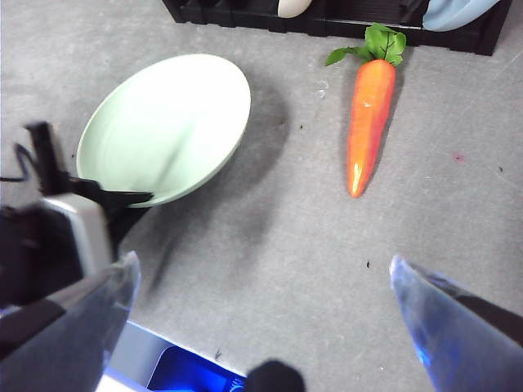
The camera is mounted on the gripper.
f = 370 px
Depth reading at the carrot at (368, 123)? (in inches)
Roughly 13.9 inches.
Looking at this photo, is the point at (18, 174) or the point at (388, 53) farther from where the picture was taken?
The point at (18, 174) is further.
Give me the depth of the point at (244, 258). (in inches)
Depth: 14.5 inches.
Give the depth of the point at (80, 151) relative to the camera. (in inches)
Approximately 14.7 inches.
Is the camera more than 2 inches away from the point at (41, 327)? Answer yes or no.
yes
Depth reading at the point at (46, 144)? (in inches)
That's 10.2 inches.
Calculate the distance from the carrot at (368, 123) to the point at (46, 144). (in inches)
Looks like 10.6 inches.
